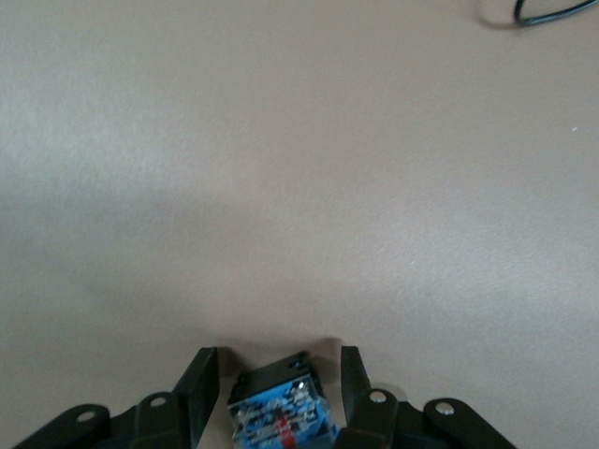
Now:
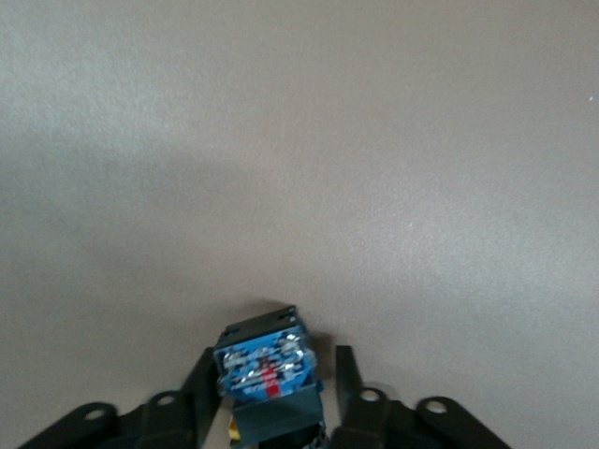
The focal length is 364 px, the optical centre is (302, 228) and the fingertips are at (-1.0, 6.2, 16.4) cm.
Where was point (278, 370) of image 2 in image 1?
[292, 420]
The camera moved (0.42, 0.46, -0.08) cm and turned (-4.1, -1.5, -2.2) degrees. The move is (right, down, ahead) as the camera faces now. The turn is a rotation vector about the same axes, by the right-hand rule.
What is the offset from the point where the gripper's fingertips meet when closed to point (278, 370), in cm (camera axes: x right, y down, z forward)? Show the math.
Match in image 1: (292, 420)
Lens distortion: small, but the point shifts too little to triangulate reliably
Depth by eye ≈ 12.3 cm
Right of the camera = (x - centre x) × depth / focal length = (278 - 302) × 12.3 / 364 = -0.8 cm
Down from the camera = (y - centre y) × depth / focal length = (370 - 228) × 12.3 / 364 = 4.8 cm
Offset = (right, down, depth) - fingertips = (-0.8, 4.8, 12.3) - (-1.0, 6.2, 16.4) = (0.2, -1.4, -4.1) cm
If I closed now, would that point be between the fingertips? maybe
